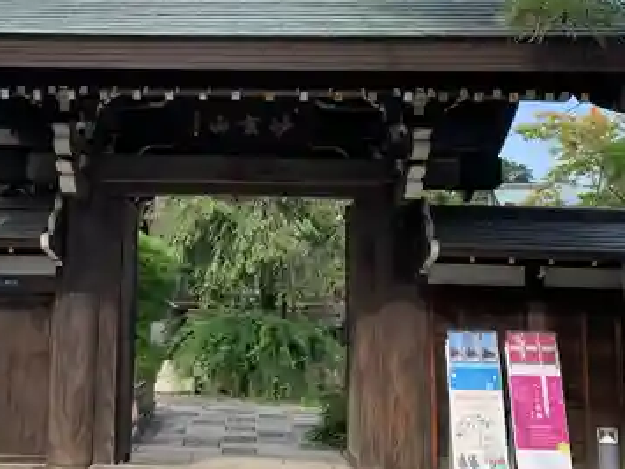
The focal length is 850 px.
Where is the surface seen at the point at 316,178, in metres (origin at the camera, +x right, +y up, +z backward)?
(0.02, 0.52, -7.94)

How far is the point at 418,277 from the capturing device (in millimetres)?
8067

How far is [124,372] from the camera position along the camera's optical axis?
801 centimetres

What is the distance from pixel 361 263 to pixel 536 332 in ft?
5.62

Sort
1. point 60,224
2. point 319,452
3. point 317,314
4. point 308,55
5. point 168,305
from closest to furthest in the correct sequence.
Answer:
point 308,55 → point 60,224 → point 319,452 → point 168,305 → point 317,314

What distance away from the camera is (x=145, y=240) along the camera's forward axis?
16106 mm

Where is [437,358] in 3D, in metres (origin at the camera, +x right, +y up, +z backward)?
(1.16, -1.16, -8.37)

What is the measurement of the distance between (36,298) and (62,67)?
268cm

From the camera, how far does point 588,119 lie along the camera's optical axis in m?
24.1

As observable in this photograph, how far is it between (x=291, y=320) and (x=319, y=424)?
691 centimetres

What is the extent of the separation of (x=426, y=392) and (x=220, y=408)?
8475mm

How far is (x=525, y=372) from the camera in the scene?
7881 millimetres

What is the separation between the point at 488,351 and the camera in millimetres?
7955

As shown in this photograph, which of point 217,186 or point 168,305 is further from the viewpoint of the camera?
point 168,305

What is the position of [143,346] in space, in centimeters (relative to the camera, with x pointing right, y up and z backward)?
(-308, -204, -1535)

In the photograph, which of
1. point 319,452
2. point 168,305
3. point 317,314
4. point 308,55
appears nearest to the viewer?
point 308,55

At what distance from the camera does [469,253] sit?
793 centimetres

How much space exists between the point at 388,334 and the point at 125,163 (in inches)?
114

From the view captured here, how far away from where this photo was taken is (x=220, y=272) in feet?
59.8

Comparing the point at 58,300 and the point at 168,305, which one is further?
the point at 168,305

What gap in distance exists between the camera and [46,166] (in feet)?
26.8

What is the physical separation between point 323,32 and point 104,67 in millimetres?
1742

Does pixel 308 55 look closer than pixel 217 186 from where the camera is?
Yes
